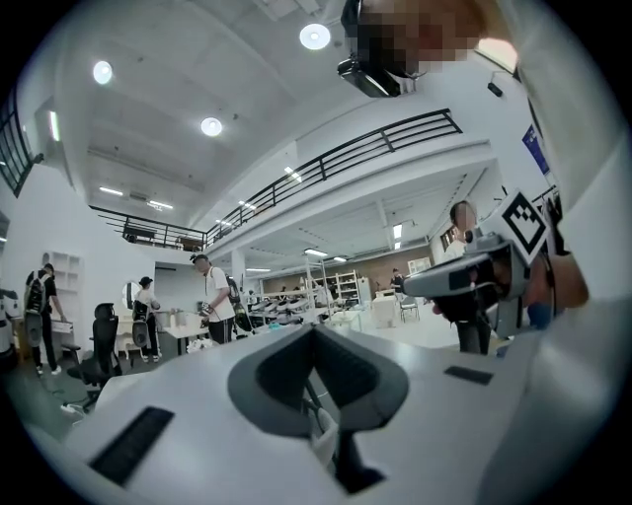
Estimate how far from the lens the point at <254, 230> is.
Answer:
In this image, the depth of the point at <254, 230> is roughly 3.17 m.
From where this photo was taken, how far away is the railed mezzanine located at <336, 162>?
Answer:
The railed mezzanine located at <336, 162> appears at a camera distance of 2.57 m.
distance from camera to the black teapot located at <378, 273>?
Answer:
I don't see a black teapot.
